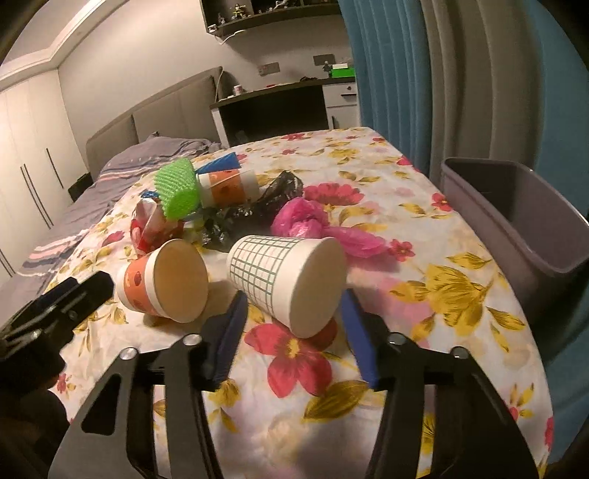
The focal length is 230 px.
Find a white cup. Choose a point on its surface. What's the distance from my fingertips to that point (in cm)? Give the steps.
Where the fingertips would meet: pixel (294, 304), depth: about 12.9 cm
White cup: pixel (293, 278), depth: about 12.6 cm
Forward = object depth - fingertip depth = 12.6 - 12.9 = -0.3 cm
Right of the fingertips: about -0.1 cm
Down from the fingertips: about -1.6 cm
Total distance = sqrt(forward^2 + right^2 + down^2) = sqrt((-0.3)^2 + (-0.1)^2 + (-1.6)^2) = 1.6 cm
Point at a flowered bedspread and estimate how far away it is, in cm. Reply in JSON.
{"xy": [295, 411], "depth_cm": 11.5}
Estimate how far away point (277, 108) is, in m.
1.39
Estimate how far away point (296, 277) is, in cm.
12.5
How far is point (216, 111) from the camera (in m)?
1.22
